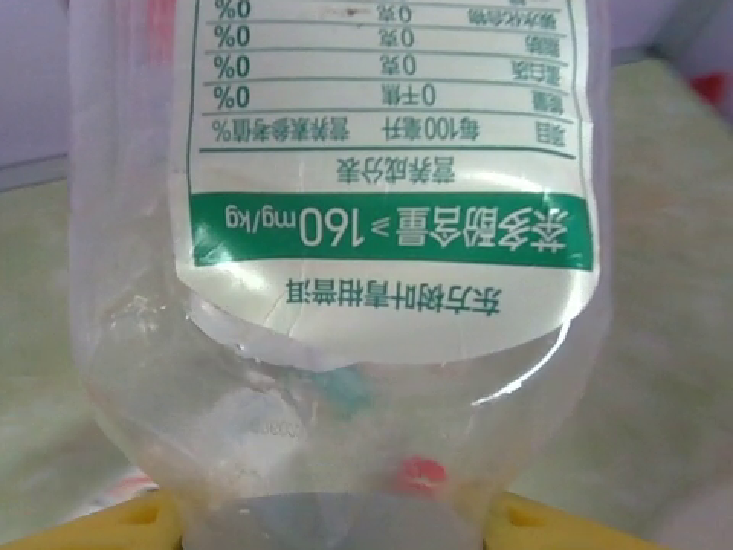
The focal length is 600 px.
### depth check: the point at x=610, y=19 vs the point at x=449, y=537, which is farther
Of the point at x=610, y=19 and the point at x=449, y=537, the more distant from the viewpoint is the point at x=610, y=19.

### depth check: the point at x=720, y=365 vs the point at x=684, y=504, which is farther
Of the point at x=720, y=365 and the point at x=684, y=504, the more distant from the viewpoint is the point at x=720, y=365.

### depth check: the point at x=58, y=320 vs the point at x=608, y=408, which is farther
Of the point at x=58, y=320 and the point at x=608, y=408, the more distant from the viewpoint is the point at x=608, y=408.

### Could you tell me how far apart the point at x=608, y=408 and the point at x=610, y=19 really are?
The point at x=608, y=408 and the point at x=610, y=19 are 43.4 centimetres apart.

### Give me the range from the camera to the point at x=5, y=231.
Measured from the camera, the point at x=5, y=231 is 38.3 centimetres away.

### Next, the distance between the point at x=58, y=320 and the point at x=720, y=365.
In the real scene, the point at x=58, y=320 and the point at x=720, y=365 are separated by 46.7 centimetres, point to point.

